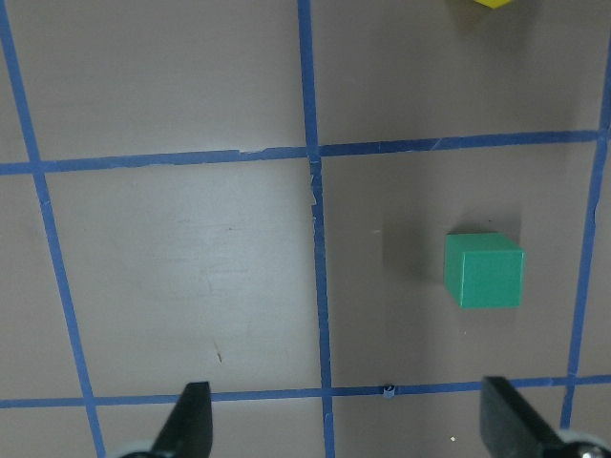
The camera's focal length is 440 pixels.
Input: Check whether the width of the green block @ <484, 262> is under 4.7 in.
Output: Yep
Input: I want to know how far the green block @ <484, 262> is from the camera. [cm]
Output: 34.9 cm
